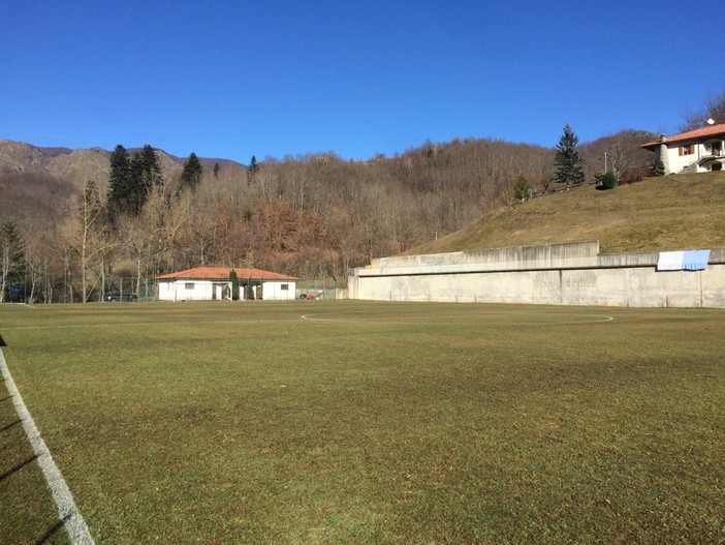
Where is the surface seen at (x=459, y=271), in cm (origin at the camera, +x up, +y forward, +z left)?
(11, 5522, -1027)

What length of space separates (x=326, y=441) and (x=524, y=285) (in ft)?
149

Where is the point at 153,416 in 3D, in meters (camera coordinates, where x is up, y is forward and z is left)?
(-1.96, 7.09, 2.86)

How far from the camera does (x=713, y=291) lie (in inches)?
1390

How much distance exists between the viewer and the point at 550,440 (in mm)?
5816

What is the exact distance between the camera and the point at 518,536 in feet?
12.0

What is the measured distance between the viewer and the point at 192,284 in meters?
75.2

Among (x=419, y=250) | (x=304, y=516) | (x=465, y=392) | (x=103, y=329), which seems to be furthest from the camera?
(x=419, y=250)

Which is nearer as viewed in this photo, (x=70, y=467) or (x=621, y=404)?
(x=70, y=467)

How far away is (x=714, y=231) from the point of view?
4134 cm

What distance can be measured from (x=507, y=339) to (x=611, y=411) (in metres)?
9.38

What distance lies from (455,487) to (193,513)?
85.3 inches

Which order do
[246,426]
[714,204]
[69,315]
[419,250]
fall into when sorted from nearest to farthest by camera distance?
[246,426]
[69,315]
[714,204]
[419,250]

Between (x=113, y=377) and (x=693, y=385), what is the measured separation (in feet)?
34.5

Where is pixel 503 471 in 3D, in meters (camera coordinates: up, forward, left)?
(-1.86, 4.87, -1.32)

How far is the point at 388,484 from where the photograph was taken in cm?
457

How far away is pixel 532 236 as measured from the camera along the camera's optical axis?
60.1 metres

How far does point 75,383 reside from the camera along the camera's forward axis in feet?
31.3

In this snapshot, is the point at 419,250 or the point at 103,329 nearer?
the point at 103,329

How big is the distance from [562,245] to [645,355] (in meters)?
35.1

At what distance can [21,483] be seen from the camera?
4656 mm

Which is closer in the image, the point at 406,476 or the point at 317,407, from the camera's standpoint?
the point at 406,476

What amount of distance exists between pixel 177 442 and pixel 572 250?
43.8 m
